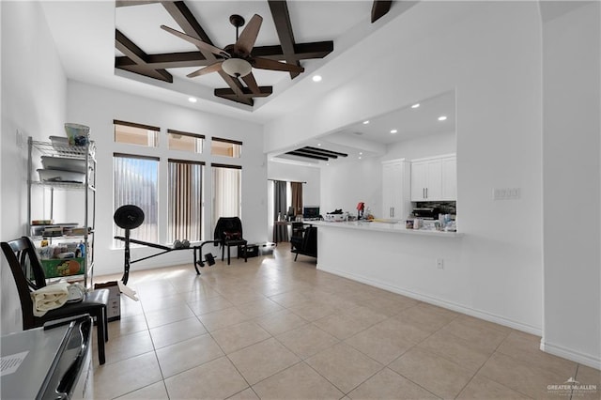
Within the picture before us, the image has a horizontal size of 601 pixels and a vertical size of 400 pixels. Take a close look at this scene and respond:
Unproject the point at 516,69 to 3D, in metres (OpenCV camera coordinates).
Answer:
(2.15, -1.30, 2.49)

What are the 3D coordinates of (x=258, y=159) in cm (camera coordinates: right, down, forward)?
(-108, -105, 645)

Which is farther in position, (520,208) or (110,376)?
(520,208)

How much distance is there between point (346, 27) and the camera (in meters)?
3.32

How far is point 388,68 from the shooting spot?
351 cm

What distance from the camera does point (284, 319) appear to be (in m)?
2.70

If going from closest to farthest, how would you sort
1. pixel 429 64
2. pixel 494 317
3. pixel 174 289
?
pixel 494 317 → pixel 429 64 → pixel 174 289

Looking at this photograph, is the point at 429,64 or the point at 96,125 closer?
the point at 429,64

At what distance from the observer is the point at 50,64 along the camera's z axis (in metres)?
3.05

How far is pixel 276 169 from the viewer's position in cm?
889

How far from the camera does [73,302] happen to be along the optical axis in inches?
74.5

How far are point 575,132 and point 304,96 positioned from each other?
375cm

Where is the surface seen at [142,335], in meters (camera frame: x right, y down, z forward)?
(-1.52, 1.30, 2.40)

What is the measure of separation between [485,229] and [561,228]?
2.13 feet

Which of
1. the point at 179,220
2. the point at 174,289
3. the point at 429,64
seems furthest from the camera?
the point at 179,220

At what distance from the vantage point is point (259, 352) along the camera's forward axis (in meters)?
2.11

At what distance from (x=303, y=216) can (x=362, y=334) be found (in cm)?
642

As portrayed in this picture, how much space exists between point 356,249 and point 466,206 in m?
1.79

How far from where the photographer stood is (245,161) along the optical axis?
6.23 m

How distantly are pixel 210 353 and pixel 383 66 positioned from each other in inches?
158

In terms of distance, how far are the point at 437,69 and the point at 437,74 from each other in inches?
2.7

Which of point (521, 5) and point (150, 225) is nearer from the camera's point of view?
point (521, 5)

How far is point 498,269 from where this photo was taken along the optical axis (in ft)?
8.52
